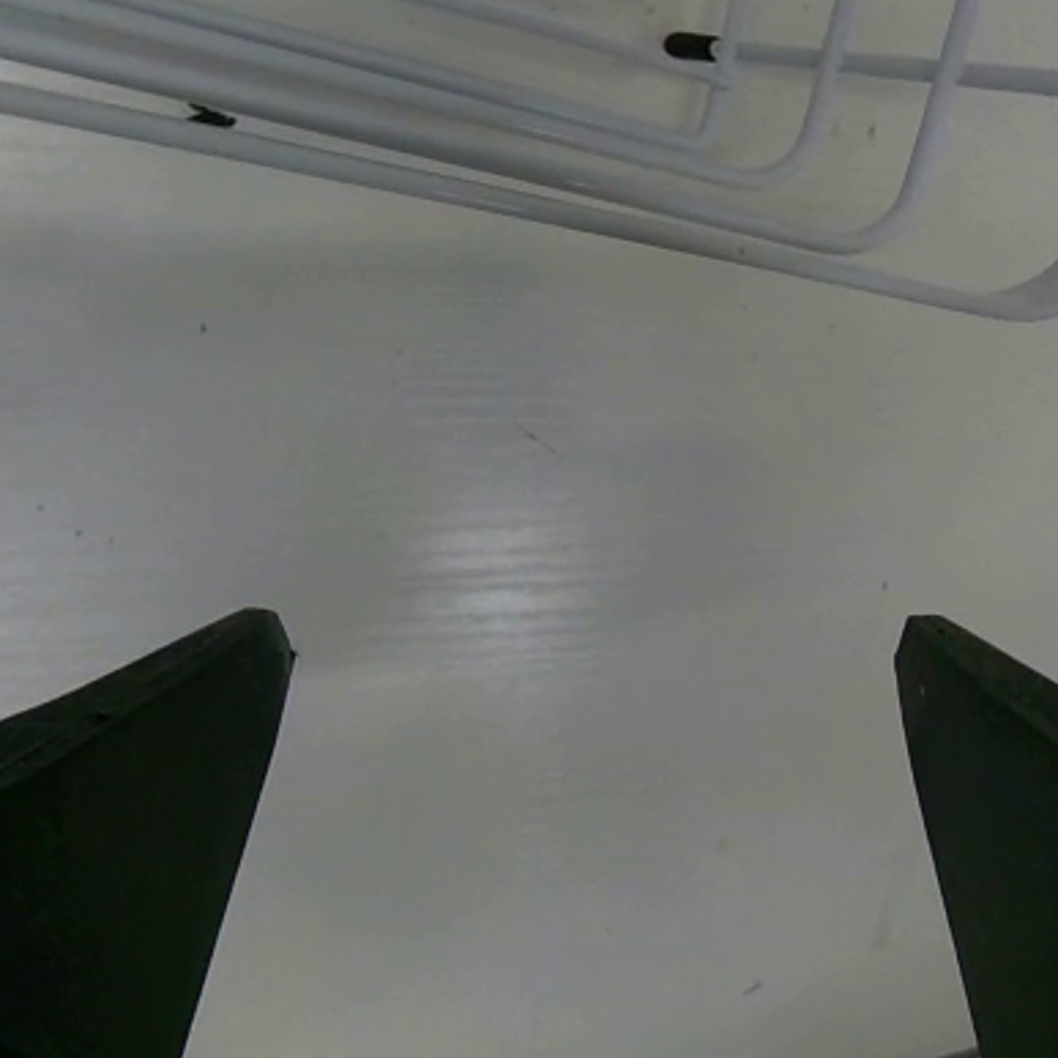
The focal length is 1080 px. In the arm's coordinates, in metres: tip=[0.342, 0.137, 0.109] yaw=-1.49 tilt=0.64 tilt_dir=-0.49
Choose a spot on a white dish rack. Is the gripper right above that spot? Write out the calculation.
White dish rack: pixel (343, 102)
Spot straight below the gripper: (443, 445)
Offset right in the image ≈ -0.015 m
Offset up in the image ≈ 0.070 m
Image right, in the arm's axes = (cos(yaw), sin(yaw)) = (cos(-1.49), sin(-1.49)) = (0.081, -0.997)
Image up, in the arm's axes = (-sin(yaw), cos(yaw)) = (0.997, 0.081)
Move = offset right × image right + offset up × image up = -0.015 × (0.081, -0.997) + 0.070 × (0.997, 0.081) = (0.069, 0.021) m
New position = tip + move = (0.342, 0.137) + (0.069, 0.021) = (0.411, 0.158) m
Length of the move = √(0.069² + 0.021²) = 0.072 m
Lined up (within 0.02 m)? 0.072 ≥ 0.02, so no
